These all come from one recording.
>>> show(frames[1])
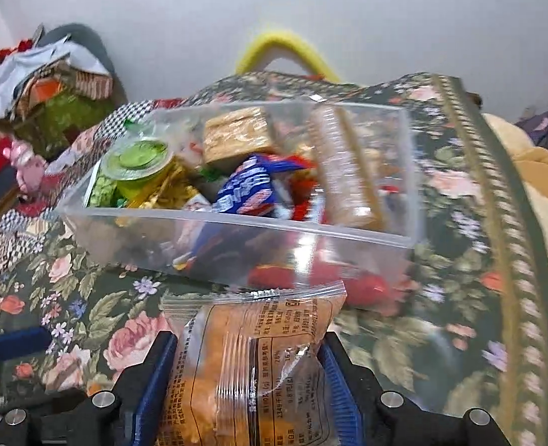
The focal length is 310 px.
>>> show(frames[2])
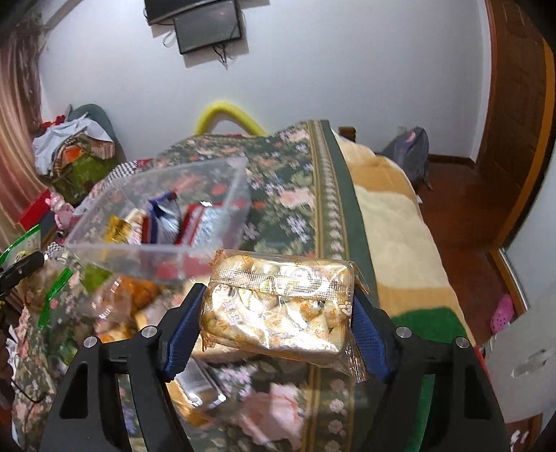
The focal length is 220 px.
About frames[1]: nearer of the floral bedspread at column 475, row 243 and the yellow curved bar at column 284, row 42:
The floral bedspread.
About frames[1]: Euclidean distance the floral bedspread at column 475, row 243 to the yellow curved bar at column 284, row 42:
132 centimeters.
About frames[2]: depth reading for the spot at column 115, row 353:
5 centimeters.
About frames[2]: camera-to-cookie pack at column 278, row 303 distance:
9 centimeters.
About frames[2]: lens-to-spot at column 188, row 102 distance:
122 centimeters.
